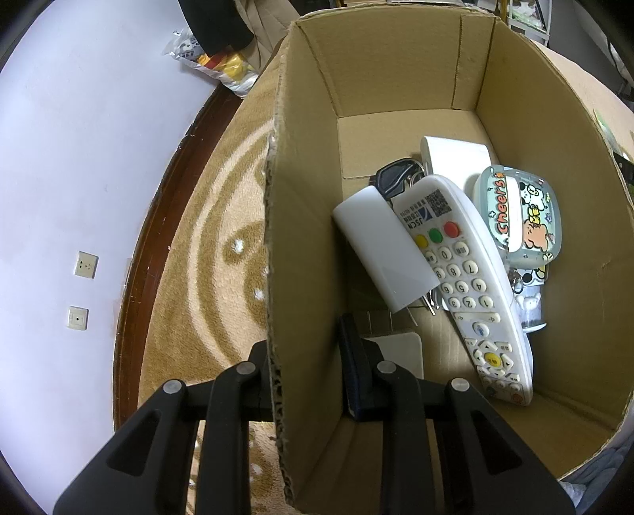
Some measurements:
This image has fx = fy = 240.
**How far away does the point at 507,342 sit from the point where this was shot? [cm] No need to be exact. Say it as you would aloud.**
Nine centimetres

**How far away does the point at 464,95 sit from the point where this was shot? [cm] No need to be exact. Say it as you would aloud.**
Fourteen centimetres

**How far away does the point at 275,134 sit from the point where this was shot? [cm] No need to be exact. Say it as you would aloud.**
Seven centimetres

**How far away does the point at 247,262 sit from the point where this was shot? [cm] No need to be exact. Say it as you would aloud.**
Twenty centimetres

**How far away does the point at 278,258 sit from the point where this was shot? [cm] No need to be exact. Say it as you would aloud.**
Seven centimetres

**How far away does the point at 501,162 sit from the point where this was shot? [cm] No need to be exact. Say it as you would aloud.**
Fourteen centimetres

